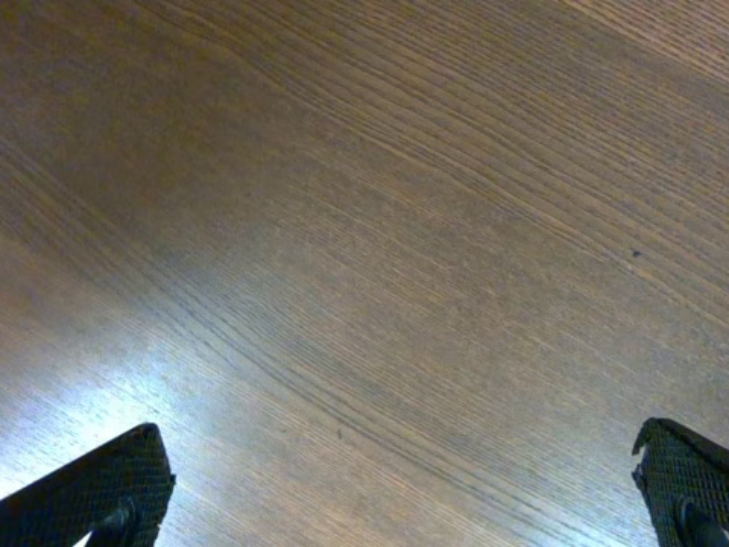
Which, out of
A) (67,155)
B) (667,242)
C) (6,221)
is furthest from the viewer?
(6,221)

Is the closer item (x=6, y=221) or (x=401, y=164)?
(x=401, y=164)

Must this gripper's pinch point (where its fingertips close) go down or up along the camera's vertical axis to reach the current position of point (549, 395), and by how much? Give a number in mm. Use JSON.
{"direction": "down", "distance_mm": 37}

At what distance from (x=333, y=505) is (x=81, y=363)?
0.202m

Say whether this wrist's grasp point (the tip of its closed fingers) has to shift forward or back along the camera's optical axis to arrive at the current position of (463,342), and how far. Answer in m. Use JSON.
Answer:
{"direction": "forward", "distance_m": 0.190}

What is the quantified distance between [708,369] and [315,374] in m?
0.226

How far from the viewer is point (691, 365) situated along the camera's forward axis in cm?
25.1

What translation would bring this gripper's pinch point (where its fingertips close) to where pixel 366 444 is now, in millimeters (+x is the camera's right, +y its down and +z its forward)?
(-6, 74, 217)

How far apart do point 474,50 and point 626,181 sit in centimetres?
10.6

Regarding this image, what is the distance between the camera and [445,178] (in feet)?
0.895

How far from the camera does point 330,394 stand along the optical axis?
0.314m

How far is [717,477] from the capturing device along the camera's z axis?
0.224ft

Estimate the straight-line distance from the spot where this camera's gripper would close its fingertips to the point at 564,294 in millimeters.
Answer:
200

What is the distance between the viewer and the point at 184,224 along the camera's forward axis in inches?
12.72

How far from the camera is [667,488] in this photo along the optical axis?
0.082m

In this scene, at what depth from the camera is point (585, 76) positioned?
0.804 feet

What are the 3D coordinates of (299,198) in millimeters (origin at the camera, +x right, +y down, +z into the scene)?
(-38, -45, 299)

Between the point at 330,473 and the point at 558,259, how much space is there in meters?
0.198

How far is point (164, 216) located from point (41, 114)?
108 millimetres

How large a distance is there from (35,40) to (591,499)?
1.466ft

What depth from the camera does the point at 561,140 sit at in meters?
0.253

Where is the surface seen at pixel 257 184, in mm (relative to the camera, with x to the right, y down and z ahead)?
(-64, -54, 305)

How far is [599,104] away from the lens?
245 millimetres

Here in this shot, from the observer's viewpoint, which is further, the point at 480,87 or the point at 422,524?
the point at 422,524

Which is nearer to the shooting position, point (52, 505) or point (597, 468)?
point (52, 505)

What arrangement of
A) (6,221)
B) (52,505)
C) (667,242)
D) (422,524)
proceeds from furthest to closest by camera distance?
(6,221)
(422,524)
(667,242)
(52,505)

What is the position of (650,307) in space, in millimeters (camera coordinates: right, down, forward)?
(155, 18, 253)
